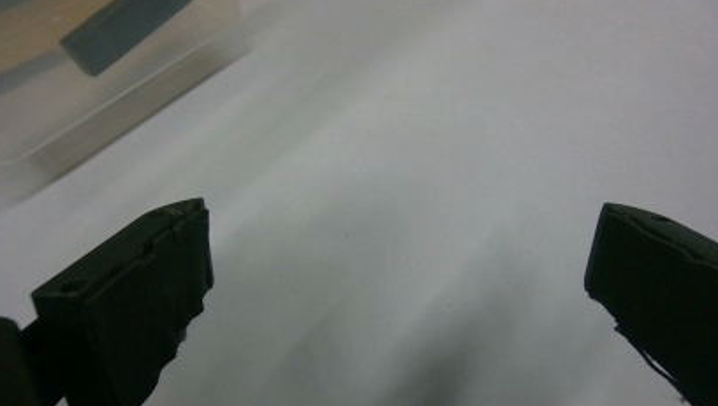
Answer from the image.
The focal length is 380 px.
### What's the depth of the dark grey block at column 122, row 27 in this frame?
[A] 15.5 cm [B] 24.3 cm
A

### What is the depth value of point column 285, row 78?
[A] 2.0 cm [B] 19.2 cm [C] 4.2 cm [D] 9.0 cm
B

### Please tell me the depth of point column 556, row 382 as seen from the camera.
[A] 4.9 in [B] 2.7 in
A

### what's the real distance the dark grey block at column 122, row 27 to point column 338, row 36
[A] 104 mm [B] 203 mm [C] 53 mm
A

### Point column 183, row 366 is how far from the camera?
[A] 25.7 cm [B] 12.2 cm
B

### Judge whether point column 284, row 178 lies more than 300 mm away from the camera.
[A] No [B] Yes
A

